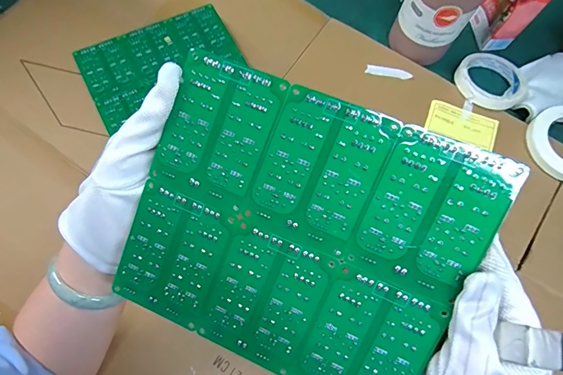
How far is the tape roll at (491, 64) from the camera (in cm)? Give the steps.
Edge pixels: (454, 82), (526, 82)
True size ≈ 10.6 cm
Apparent size = 526 − 454 = 72 px
Focal length ≈ 360 px
Distance from the camera = focal length × true size ÷ apparent size = 360 × 10.6 ÷ 72 = 53.0 cm
